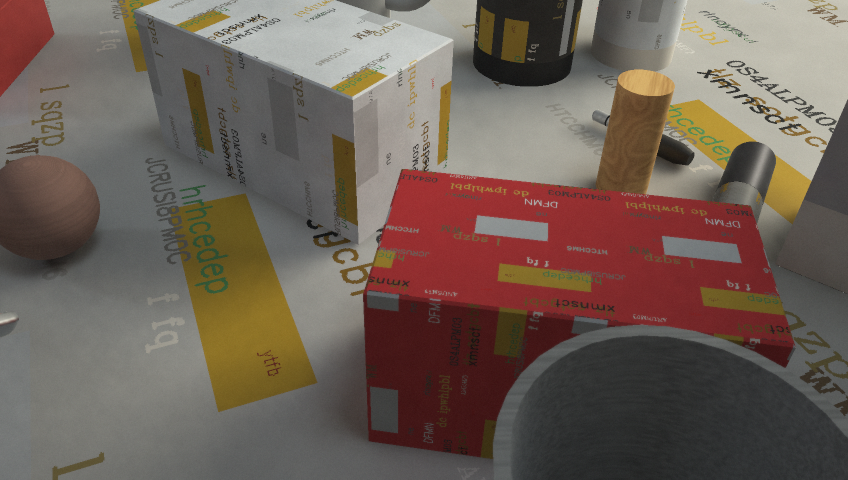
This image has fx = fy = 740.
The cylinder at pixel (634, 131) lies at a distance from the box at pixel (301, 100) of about 14.6 cm.
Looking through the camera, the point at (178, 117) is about 35.8 cm away.
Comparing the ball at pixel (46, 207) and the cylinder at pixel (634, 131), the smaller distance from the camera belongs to the ball.
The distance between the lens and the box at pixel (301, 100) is 29.5 cm.
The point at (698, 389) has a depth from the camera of 15.8 cm.
